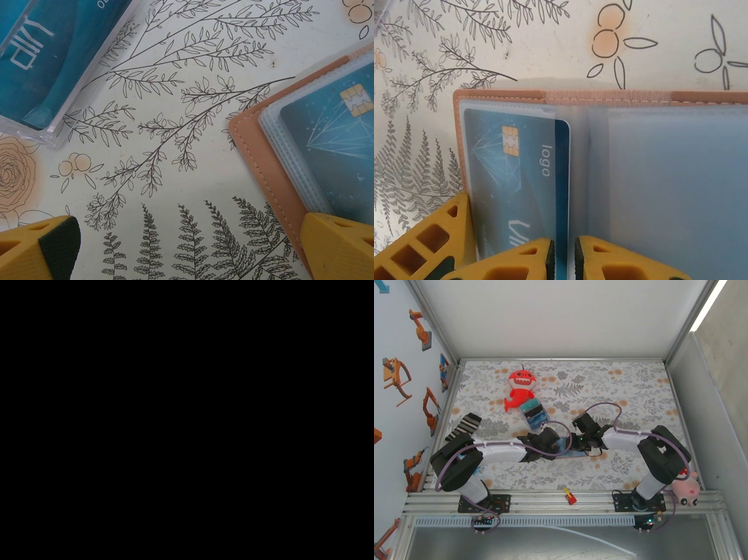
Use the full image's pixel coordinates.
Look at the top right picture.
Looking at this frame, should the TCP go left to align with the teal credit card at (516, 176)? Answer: yep
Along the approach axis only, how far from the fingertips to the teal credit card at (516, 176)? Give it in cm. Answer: 1.6 centimeters
